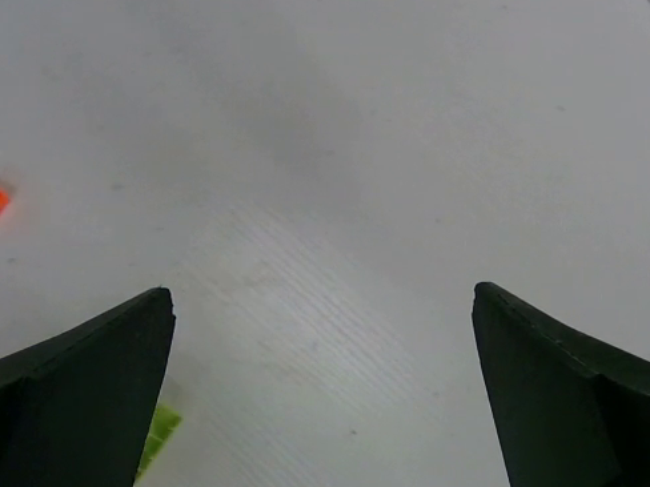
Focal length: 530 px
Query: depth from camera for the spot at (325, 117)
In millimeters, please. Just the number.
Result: 343
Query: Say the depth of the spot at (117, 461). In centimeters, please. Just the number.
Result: 11.4
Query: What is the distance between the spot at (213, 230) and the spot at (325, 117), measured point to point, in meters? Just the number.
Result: 0.105
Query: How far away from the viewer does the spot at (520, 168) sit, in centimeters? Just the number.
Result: 38.9
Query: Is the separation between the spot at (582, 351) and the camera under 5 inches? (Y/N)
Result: Y
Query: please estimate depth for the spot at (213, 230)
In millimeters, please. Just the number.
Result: 308
